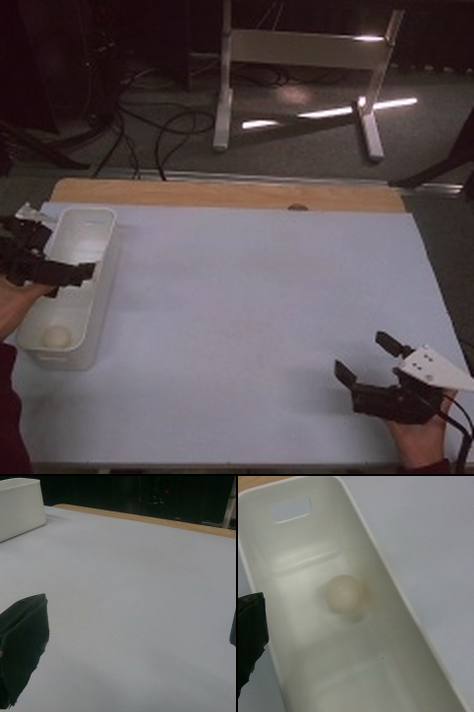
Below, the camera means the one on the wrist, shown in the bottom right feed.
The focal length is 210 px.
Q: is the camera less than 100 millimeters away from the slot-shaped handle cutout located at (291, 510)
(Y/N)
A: N
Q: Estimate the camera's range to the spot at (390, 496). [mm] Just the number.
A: 308
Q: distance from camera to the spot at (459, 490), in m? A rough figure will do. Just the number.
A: 0.32
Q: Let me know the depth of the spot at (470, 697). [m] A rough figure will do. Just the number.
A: 0.21
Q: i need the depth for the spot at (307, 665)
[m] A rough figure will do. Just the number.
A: 0.22
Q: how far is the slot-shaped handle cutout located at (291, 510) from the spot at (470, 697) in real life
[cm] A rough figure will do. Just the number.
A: 30
